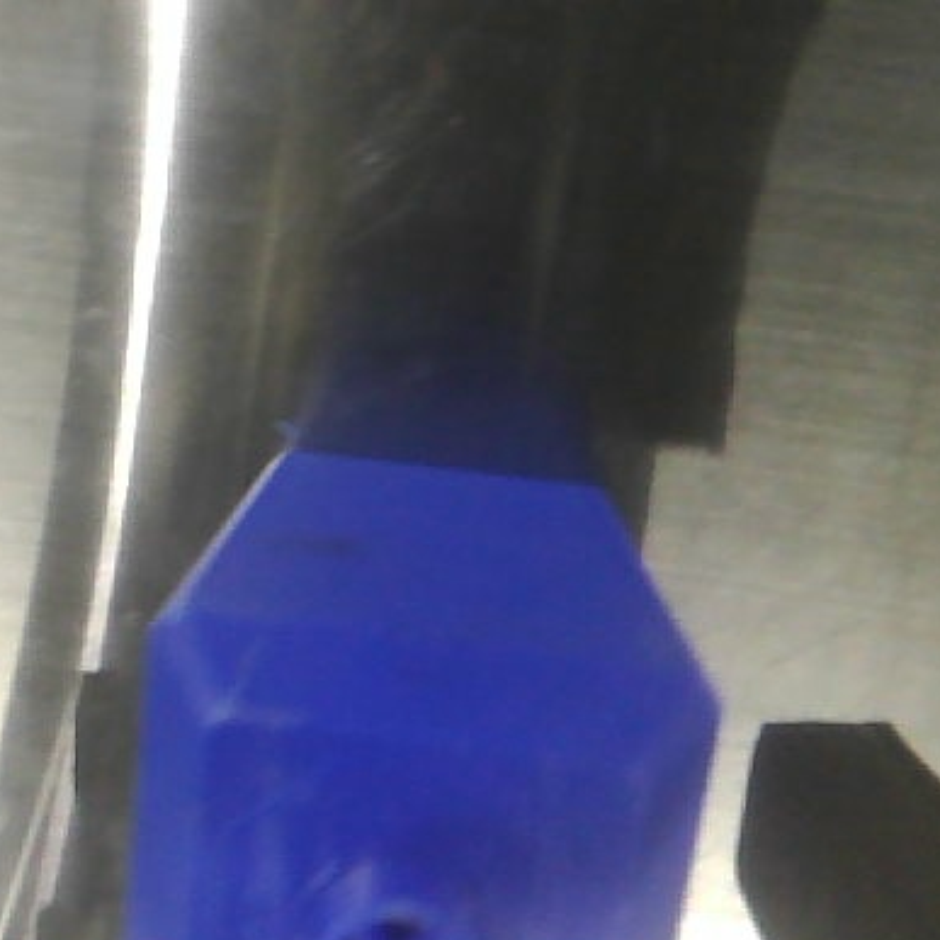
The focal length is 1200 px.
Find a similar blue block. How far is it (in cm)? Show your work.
Pixel: (433, 705)
Edges: (141, 773), (694, 836)
Span in pixels = sqrt((694 - 141)^2 + (836 - 773)^2) = 557 px
True span ≈ 4.4 cm
Distance = focal length * true span / span in pixels = 1200 * 4.4 / 557 = 9.5 cm
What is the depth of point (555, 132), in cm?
14.9
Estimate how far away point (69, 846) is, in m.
0.178
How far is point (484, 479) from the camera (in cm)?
15.5
